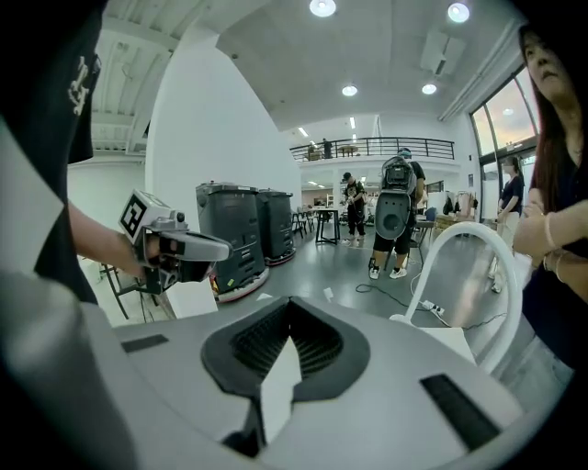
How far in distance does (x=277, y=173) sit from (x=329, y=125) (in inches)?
220.66

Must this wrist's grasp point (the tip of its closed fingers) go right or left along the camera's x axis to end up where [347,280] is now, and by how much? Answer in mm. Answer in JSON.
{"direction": "right", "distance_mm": 634}

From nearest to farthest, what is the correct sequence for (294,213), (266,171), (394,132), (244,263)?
(244,263)
(266,171)
(294,213)
(394,132)

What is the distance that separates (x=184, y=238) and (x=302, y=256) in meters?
2.158

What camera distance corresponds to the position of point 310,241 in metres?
3.116

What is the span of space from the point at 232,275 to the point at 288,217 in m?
1.204

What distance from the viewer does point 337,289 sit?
51.87 inches

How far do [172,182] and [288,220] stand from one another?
62.50 inches

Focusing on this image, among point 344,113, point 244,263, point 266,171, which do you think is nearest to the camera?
point 244,263

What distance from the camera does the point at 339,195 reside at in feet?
18.220

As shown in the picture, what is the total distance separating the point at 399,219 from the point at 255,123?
270.4 centimetres

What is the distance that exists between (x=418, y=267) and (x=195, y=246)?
2392mm

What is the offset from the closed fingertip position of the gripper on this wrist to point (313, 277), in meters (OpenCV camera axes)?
(0.255, 0.493, 1.479)

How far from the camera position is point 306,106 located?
4.848 metres

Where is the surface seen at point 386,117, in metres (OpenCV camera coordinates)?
(3.954, -4.821, 4.193)

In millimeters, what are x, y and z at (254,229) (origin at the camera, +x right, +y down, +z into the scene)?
(-380, -18, 1362)

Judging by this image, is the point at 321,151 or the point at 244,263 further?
the point at 321,151

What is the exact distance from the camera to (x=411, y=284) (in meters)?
1.208

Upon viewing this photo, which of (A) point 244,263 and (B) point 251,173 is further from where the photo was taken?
(B) point 251,173

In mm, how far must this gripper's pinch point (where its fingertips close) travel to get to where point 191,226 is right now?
803

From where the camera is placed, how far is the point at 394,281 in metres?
1.324

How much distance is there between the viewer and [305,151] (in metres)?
6.080

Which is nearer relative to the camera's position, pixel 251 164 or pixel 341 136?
pixel 251 164

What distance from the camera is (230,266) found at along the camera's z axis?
1111 mm

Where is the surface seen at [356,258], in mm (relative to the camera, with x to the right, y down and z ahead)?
(1016, 423, 2060)

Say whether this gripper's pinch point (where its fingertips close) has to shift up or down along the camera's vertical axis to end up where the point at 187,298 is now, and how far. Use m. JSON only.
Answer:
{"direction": "down", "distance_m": 0.334}

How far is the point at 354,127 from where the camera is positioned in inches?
226.41
